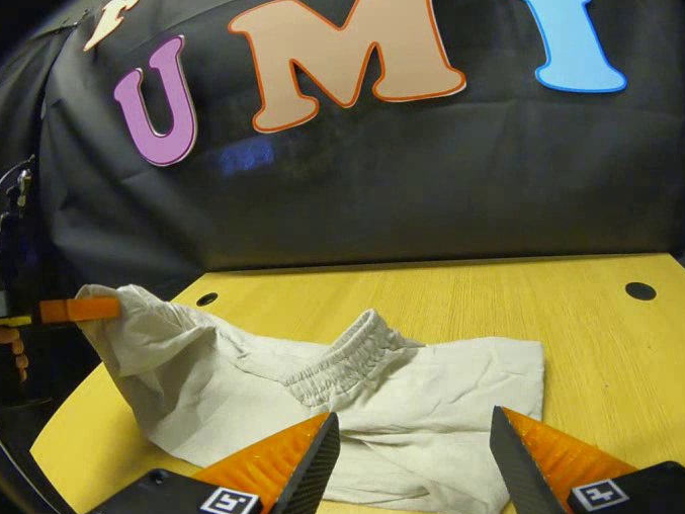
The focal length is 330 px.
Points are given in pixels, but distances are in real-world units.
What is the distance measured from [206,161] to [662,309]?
2.963 feet

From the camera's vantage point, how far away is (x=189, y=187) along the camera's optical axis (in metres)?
0.693

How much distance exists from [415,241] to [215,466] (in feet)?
1.900

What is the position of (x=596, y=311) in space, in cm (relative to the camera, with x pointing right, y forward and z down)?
(36.1, 35.3, 8.3)

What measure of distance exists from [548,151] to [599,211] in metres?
0.165

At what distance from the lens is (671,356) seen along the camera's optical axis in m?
0.222

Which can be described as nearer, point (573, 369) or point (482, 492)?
point (482, 492)

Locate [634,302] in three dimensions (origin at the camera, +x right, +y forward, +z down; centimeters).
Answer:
(43.8, 33.7, 6.9)

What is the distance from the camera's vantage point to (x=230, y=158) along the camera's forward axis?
0.623 meters

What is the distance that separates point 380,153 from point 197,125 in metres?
0.397

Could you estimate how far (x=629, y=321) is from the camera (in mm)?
308

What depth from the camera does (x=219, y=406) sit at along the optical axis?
1.181ft

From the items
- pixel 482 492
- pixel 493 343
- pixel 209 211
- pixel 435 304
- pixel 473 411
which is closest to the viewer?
pixel 482 492

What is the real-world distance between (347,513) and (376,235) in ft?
1.772

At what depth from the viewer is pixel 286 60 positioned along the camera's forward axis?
0.476 m

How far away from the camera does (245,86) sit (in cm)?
52.2

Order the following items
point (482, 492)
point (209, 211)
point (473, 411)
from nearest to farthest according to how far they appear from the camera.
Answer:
1. point (482, 492)
2. point (473, 411)
3. point (209, 211)

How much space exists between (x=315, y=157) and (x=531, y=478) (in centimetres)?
60.7

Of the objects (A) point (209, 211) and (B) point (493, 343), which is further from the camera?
(A) point (209, 211)

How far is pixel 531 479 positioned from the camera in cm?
6.7

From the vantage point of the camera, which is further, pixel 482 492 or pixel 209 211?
pixel 209 211

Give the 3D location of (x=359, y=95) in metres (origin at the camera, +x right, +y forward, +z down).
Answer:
(0.015, 0.491, -0.313)

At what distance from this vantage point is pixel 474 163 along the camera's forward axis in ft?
1.639
